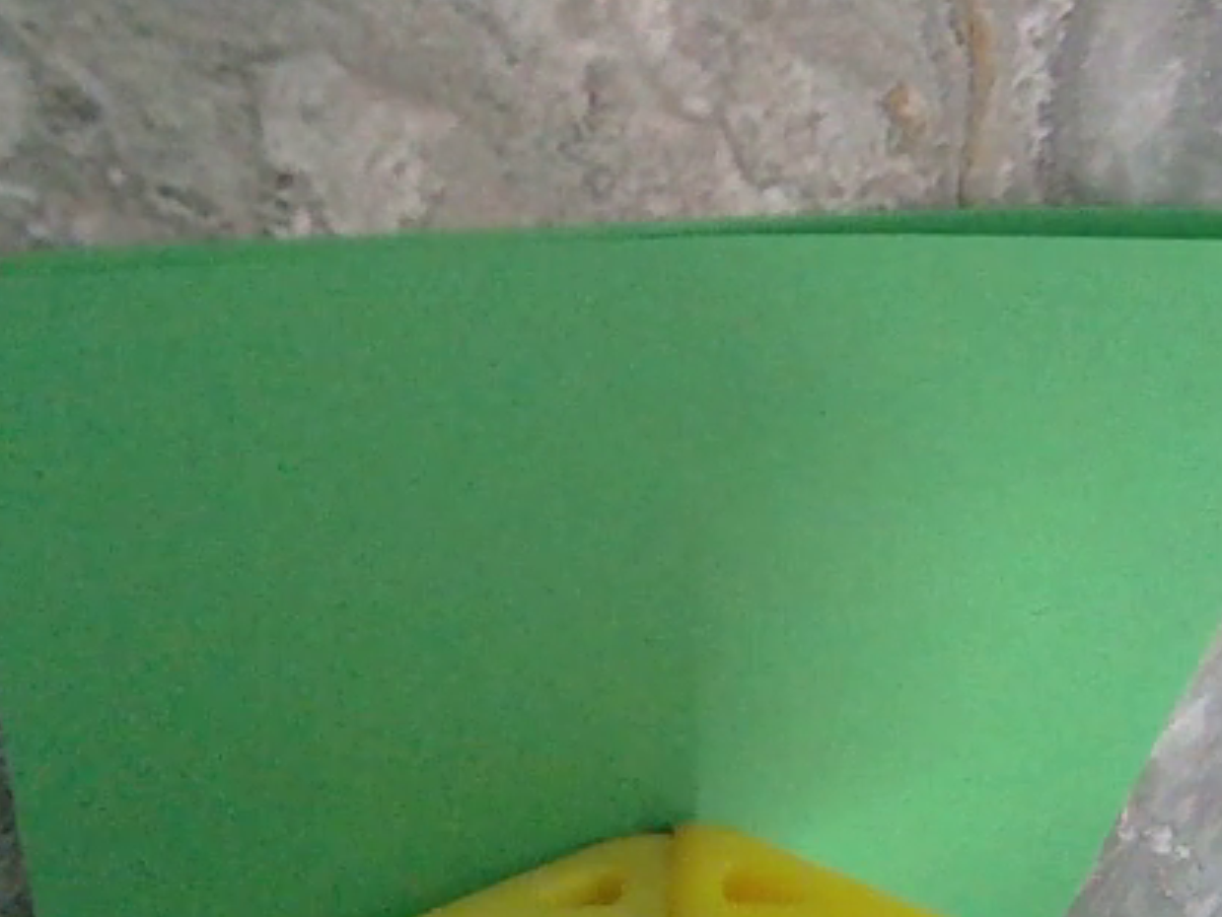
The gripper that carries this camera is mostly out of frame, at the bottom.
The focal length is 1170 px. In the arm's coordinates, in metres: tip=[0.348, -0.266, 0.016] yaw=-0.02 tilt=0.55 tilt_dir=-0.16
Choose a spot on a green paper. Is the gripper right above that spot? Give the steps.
Green paper: at (415, 563)
Going straight down, the gripper lands at: (655, 889)
Gap right in the picture ~ -0.017 m
Gap up in the picture ~ 0.040 m
Picture right, in the arm's axes = (cos(yaw), sin(yaw)) = (cos(-0.02), sin(-0.02)) = (1.000, -0.020)
Picture up, in the arm's axes = (-sin(yaw), cos(yaw)) = (0.020, 1.000)
Move = gap right * picture right + gap up * picture up = -0.017 * (1.000, -0.020) + 0.040 * (0.020, 1.000) = (-0.016, 0.040) m
Goal = tip + move = (0.348, -0.266) + (-0.016, 0.040) = (0.332, -0.226) m
Distance to move = sqrt((-0.016)**2 + 0.040**2) = 0.043 m
Lined up (within 0.02 m)? 0.043 >= 0.02, so no
